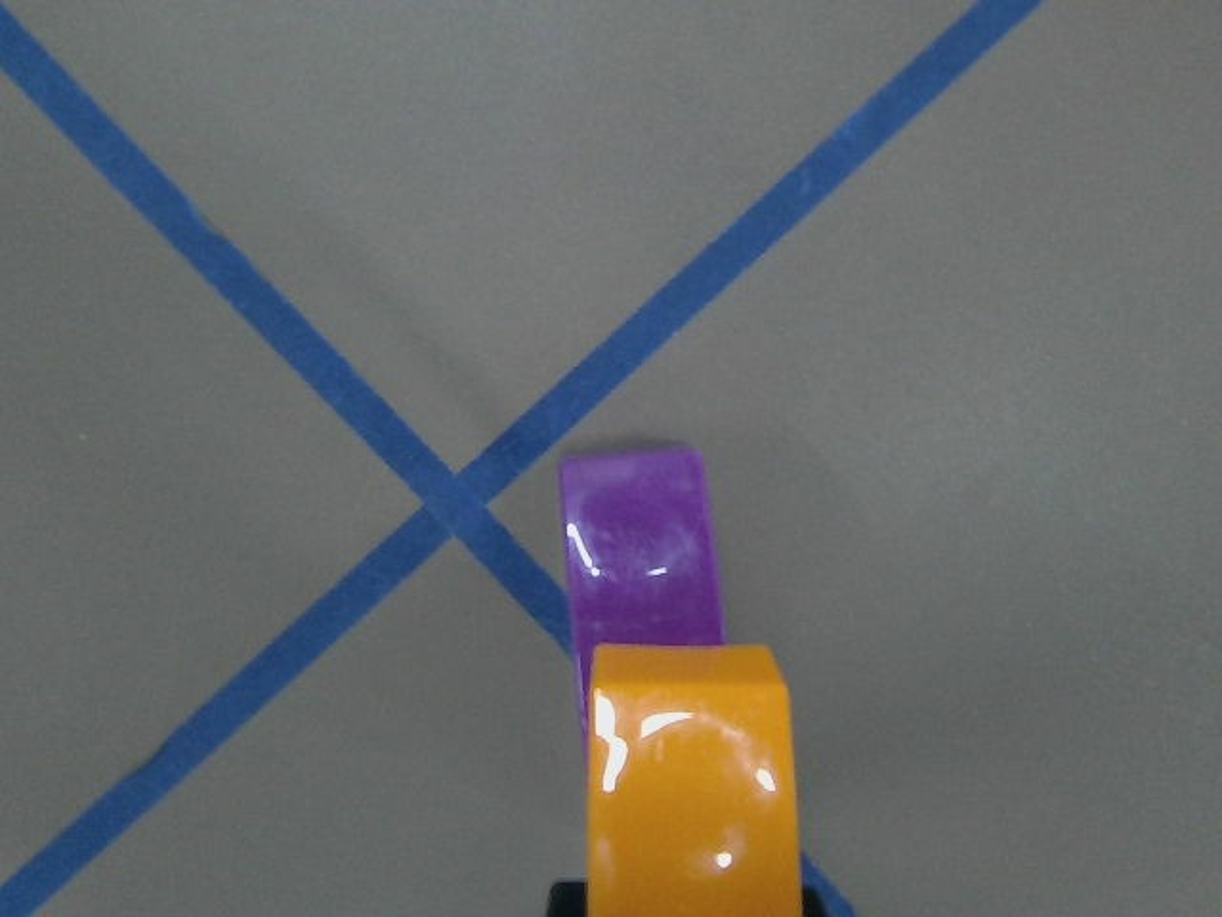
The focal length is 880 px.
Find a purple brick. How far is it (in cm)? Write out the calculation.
Location: (642, 547)
Endpoints: (570, 586), (719, 572)
Size in the image = √((719 - 570)² + (586 - 572)²) = 150 px
Actual size ≈ 3.1 cm
Distance from the camera = focal length · actual size / size in the image = 880 · 3.1 / 150 = 18.2 cm
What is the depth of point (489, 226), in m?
0.201
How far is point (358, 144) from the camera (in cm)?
19.8
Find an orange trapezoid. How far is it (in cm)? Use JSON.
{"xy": [688, 784], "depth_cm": 13.7}
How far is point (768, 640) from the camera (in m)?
0.213
